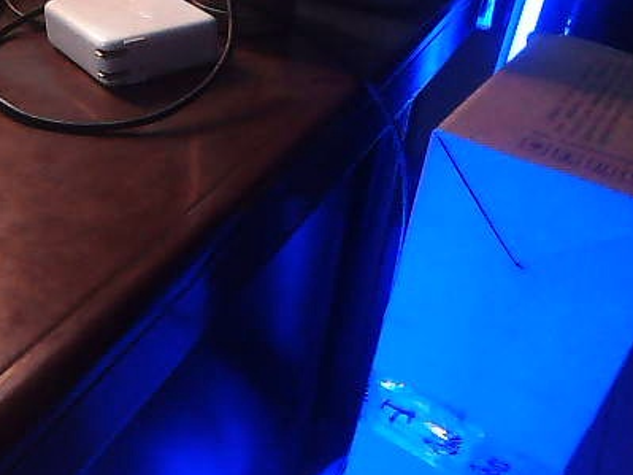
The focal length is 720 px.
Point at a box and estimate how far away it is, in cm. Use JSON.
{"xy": [556, 205], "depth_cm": 31.4}
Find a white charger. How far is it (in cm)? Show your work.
Location: (134, 34)
Endpoints: (53, 47), (213, 20)
Size in the image = √((213 − 53)² + (47 − 20)²) = 162 px
Real size ≈ 9.8 cm
Distance from the camera = focal length × real size ÷ size in the image = 720 × 9.8 ÷ 162 = 43.6 cm
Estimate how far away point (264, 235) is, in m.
0.358
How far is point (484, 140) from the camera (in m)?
0.323
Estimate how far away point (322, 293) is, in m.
0.880
